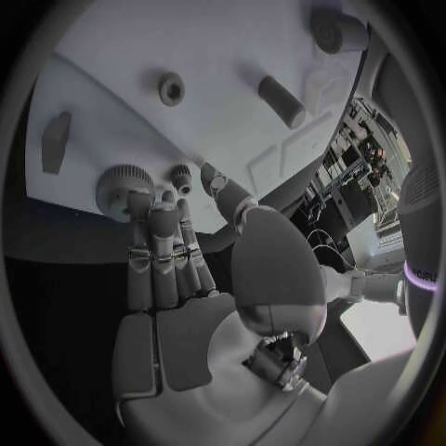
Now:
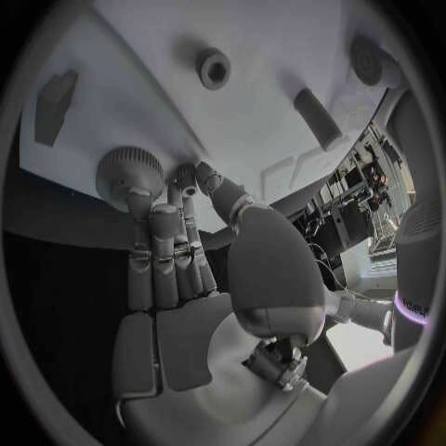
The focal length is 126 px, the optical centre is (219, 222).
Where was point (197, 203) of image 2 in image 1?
[192, 204]
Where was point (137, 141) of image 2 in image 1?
[127, 159]
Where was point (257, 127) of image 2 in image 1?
[230, 124]
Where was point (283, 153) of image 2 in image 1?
[265, 143]
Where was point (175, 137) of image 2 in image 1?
[158, 150]
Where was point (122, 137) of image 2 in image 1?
[114, 158]
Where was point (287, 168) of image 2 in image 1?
[272, 157]
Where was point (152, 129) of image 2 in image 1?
[138, 147]
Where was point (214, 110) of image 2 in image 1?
[185, 119]
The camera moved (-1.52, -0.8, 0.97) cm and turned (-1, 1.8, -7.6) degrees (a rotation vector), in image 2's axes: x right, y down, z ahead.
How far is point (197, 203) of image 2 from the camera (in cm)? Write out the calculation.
Same point in image 1: (192, 204)
Lens distortion: small
Corrected for the turn = (192, 204) rotated by (1, -1.8, 7.6) degrees = (191, 198)
Parallax in x = 191 - 197 = -6 px, too small to triangulate
Estimated depth ~ 18.2 cm
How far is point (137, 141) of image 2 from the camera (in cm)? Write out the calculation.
Same point in image 1: (127, 159)
Lens distortion: too large to triangulate
Estimated depth ~ 7.1 cm
